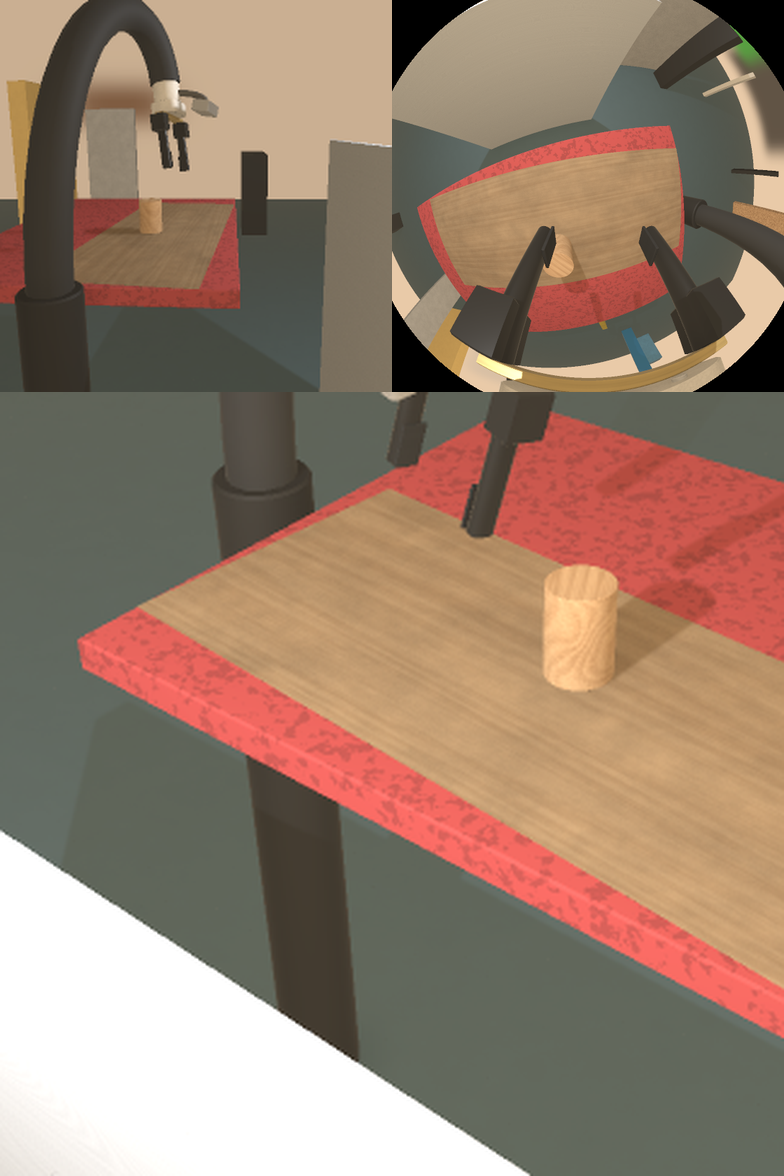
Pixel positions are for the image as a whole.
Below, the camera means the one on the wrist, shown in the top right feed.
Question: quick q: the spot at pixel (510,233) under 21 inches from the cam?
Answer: Yes.

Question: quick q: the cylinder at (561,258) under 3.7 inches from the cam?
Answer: No.

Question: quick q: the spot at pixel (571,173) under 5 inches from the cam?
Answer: No.

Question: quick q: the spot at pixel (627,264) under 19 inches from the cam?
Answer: Yes.

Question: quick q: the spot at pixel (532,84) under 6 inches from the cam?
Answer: No.

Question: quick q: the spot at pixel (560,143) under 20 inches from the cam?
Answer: Yes.

